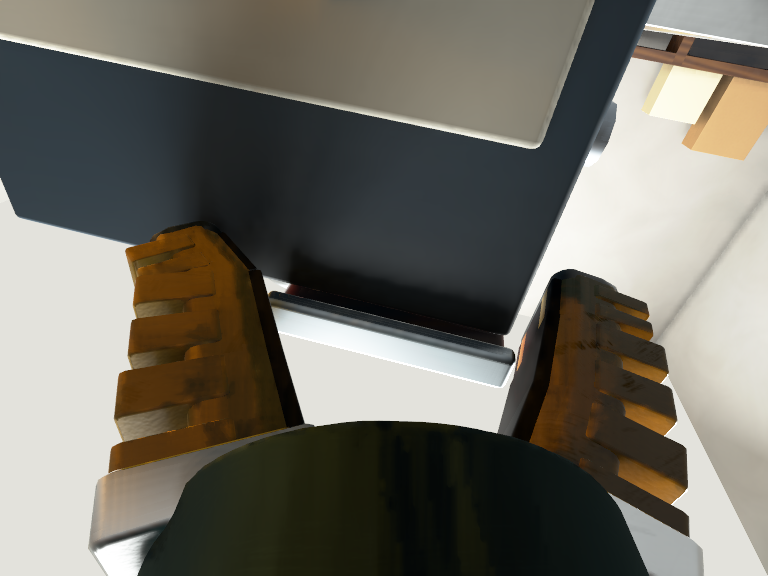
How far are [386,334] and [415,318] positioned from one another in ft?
0.055

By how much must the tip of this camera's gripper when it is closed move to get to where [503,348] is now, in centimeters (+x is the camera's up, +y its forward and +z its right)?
(-1.2, -0.9, 3.0)

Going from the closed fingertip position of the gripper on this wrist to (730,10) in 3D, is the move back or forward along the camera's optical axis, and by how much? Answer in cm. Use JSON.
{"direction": "forward", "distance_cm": 33.0}

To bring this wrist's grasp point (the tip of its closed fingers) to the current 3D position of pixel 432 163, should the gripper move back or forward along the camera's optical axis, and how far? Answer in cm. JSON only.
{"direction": "back", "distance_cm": 2.9}

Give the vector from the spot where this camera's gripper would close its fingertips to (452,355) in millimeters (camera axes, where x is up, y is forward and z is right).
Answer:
(-14, -10, 16)

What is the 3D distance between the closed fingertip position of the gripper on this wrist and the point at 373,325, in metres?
0.012

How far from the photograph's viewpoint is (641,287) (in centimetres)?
235.4

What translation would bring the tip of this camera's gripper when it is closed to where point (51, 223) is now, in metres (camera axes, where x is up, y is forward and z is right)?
(0.023, 0.003, -0.100)

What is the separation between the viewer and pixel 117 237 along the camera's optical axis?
11.9 centimetres

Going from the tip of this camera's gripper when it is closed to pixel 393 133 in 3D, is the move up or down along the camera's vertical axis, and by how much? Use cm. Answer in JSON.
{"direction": "up", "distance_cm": 3.7}

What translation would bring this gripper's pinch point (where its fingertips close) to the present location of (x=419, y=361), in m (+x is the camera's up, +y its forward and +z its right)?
(-0.016, -0.006, 0.008)

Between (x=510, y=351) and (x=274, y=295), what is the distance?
6.5 centimetres

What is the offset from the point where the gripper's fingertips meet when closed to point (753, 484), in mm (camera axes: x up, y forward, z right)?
(-793, 1549, 1497)

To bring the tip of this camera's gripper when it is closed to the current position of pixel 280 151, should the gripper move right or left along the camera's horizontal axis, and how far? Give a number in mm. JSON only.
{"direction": "left", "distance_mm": 26}

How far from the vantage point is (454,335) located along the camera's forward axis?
4.36 inches

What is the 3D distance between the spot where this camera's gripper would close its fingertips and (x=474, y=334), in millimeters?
27

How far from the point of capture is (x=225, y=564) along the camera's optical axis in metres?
0.037

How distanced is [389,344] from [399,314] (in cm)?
1.5

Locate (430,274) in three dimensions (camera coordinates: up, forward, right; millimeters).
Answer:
(3, 106, 12)

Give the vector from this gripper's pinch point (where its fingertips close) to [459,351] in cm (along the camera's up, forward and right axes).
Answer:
(-1.2, -1.1, 1.8)
